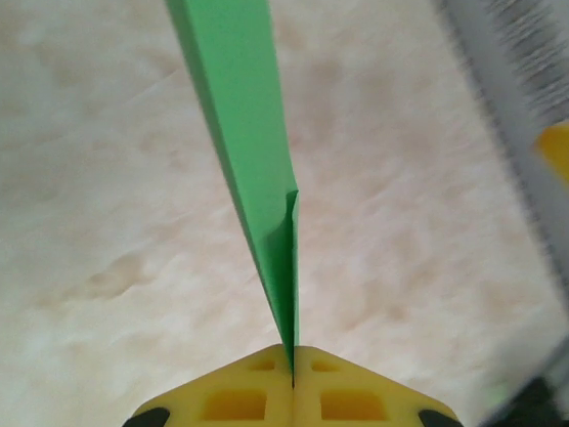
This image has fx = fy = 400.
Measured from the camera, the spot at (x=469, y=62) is sixty-six centimetres away.
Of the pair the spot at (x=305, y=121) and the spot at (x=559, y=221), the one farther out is the spot at (x=559, y=221).
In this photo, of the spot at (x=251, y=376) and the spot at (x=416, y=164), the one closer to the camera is the spot at (x=251, y=376).
